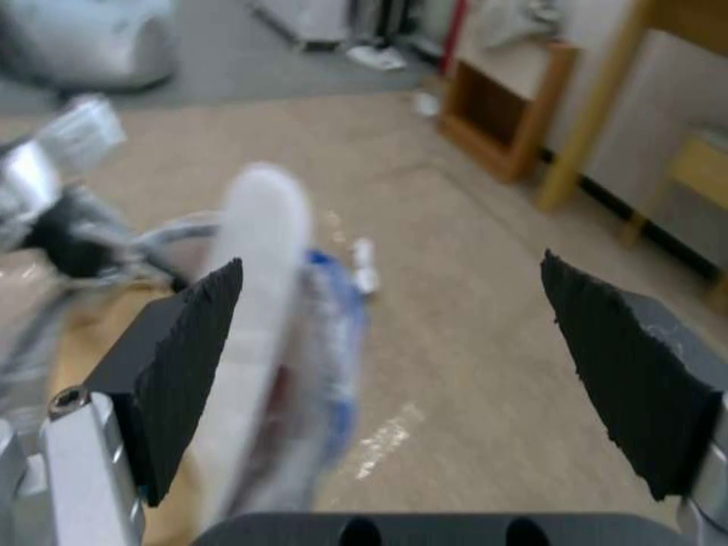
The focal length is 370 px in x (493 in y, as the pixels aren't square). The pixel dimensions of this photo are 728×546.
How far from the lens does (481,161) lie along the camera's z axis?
5.354 feet

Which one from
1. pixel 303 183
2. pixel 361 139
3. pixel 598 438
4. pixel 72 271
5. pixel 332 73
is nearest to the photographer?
pixel 72 271

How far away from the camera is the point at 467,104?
1.745m

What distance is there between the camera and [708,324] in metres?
1.273

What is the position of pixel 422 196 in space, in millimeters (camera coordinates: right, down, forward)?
(208, -208, 1352)

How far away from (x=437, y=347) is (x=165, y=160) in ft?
2.895

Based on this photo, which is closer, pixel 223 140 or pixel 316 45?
pixel 223 140

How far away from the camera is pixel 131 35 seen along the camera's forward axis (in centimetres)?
118.5

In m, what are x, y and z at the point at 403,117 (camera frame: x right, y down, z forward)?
(0.179, -0.555, 1.775)

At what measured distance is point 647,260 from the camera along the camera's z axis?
58.01 inches

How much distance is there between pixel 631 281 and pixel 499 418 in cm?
87.7

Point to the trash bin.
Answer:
(304, 364)

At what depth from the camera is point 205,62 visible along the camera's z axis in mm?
1608

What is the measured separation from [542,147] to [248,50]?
148.5 cm

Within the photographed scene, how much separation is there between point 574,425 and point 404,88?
158.8 cm

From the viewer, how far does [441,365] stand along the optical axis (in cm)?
87.0

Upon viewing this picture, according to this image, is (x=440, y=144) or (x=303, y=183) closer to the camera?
(x=303, y=183)

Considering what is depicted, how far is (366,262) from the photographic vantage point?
37.60 inches
